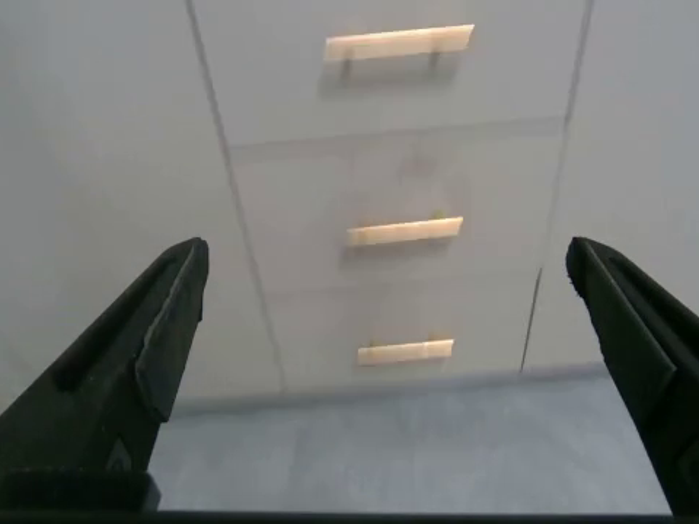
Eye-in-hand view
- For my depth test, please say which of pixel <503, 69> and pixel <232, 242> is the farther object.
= pixel <232, 242>
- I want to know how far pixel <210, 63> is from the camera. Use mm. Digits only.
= 508
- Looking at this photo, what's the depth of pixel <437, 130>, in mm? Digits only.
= 566
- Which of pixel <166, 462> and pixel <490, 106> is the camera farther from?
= pixel <166, 462>
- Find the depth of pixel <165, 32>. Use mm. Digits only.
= 489
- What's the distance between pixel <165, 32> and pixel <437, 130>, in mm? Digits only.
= 313
